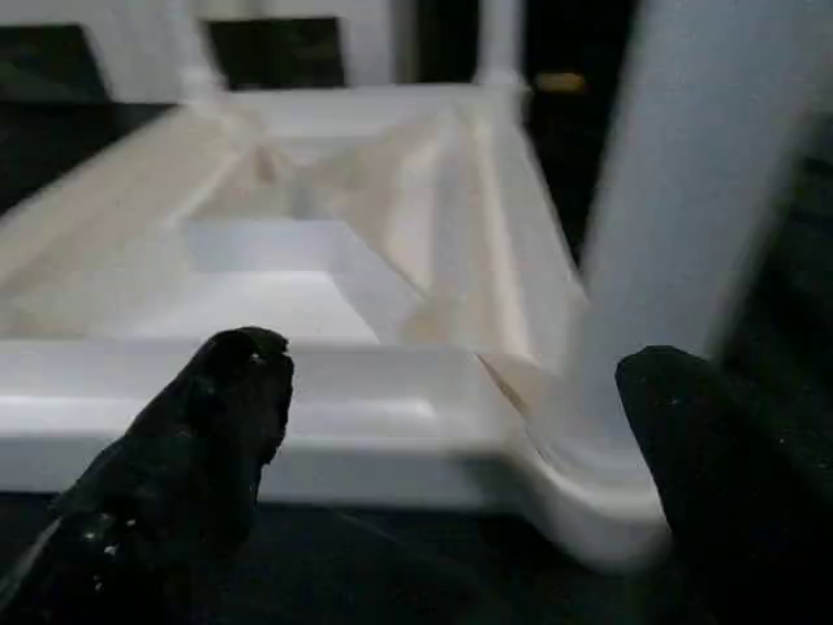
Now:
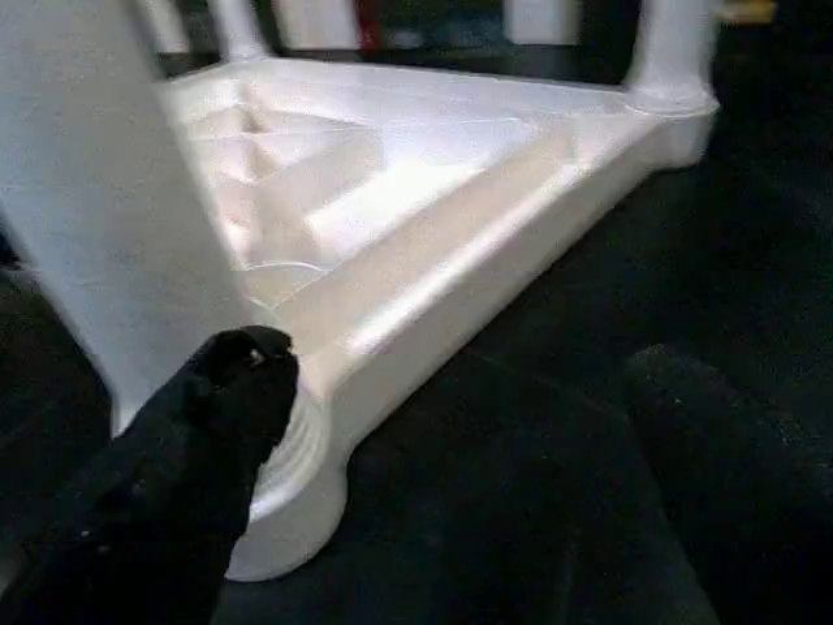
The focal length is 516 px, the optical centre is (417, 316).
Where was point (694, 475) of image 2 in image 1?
on the gripper
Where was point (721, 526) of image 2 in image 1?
on the gripper
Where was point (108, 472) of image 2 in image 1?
on the gripper
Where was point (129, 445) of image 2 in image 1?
on the gripper
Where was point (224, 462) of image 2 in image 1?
on the gripper
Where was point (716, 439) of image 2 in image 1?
on the gripper
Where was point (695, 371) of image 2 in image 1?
on the gripper
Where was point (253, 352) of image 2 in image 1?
on the gripper
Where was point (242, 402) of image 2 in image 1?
on the gripper
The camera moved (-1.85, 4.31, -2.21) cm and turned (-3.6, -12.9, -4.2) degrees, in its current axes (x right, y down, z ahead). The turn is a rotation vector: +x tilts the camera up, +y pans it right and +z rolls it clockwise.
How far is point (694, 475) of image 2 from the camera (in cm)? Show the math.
Match in image 1: it moves with the camera, so can't triangulate
Estimated depth: about 7.2 cm
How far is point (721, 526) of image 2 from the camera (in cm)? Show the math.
Match in image 1: it moves with the camera, so can't triangulate
Estimated depth: about 6.8 cm
